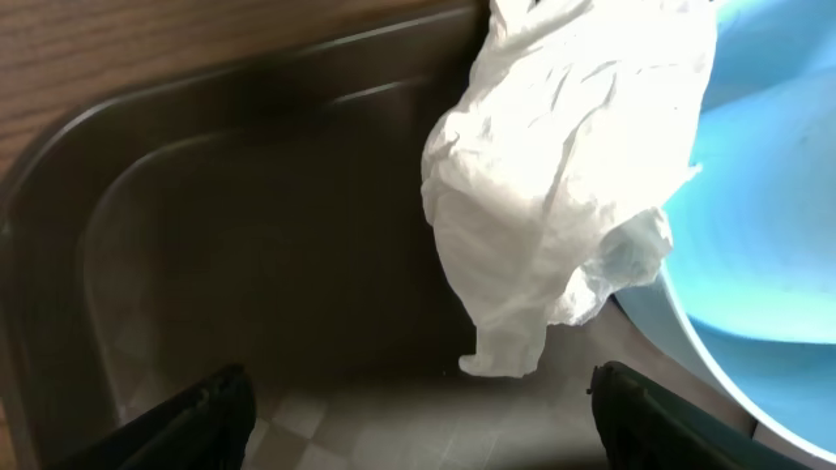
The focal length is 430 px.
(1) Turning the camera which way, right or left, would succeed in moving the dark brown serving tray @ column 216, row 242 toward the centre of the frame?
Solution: left
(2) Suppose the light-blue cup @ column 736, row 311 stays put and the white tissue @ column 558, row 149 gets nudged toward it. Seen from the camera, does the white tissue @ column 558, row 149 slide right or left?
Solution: right
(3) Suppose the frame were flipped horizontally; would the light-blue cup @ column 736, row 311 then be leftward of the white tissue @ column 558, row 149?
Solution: yes
